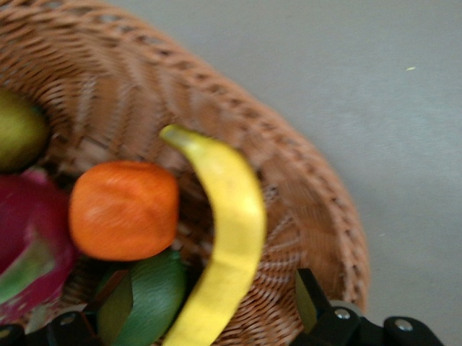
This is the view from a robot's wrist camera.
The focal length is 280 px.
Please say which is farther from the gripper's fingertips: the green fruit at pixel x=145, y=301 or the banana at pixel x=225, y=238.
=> the green fruit
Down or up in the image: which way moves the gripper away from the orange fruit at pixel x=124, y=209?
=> down
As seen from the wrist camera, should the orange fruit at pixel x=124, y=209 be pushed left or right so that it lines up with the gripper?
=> right
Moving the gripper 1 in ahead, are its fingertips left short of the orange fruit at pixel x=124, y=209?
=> no
